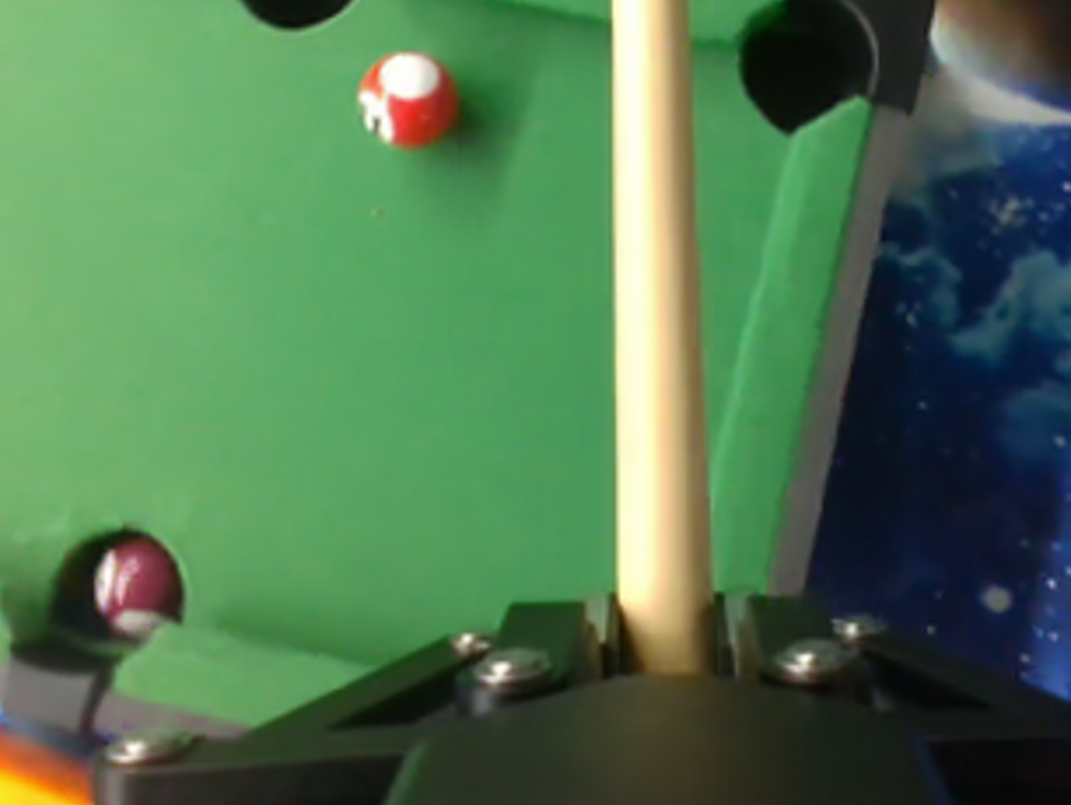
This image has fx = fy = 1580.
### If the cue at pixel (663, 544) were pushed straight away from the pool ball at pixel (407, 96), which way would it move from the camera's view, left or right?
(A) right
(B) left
A

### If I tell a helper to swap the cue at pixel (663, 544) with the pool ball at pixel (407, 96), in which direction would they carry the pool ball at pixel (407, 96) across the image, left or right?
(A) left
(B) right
B

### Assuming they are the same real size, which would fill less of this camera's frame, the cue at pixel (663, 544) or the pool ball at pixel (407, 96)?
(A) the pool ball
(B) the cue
A

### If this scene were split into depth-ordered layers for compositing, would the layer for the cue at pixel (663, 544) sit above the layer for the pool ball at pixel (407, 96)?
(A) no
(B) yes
B

